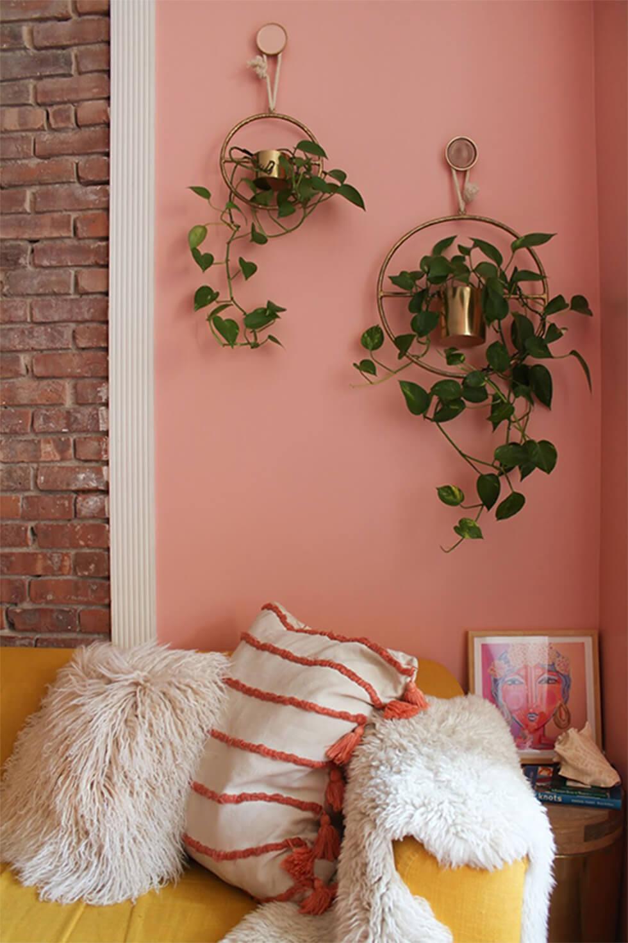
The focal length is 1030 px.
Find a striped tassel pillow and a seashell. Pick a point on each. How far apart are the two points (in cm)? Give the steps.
Striped tassel pillow: pixel (288, 756), depth ≈ 181.0 cm
Seashell: pixel (584, 758), depth ≈ 205.8 cm
Offset across the image ≈ 58.9 cm
Depth offset = 205.8 − 181.0 = 24.8 cm
Total distance = √(offset across the image² + depth offset²) = √(58.9² + 24.8²) = 63.9 cm
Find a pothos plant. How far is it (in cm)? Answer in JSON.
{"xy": [489, 377], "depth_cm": 221.3}
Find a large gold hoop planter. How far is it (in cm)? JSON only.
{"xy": [407, 293], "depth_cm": 223.1}
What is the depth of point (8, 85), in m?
2.414
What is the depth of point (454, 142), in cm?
223.2
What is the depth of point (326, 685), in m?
1.840
